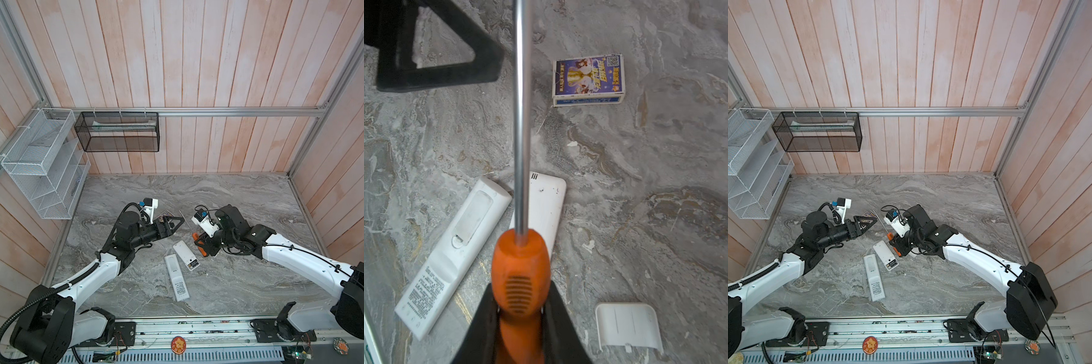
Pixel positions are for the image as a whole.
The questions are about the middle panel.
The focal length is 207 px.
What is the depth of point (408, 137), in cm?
32.9
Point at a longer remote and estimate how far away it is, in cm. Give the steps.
Position in the image: (452, 247)
Endpoints: (434, 247), (468, 268)
Size in the image = sqrt((468 - 434)**2 + (268 - 247)**2) = 40 px
Real size ~ 4.8 cm
Depth = focal length * real size / size in the image = 207 * 4.8 / 40 = 24.8 cm
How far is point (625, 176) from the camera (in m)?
0.244
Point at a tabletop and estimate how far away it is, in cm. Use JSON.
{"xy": [715, 186], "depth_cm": 22.2}
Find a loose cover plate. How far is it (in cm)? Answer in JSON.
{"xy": [628, 324], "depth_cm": 20.3}
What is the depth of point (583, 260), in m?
0.229
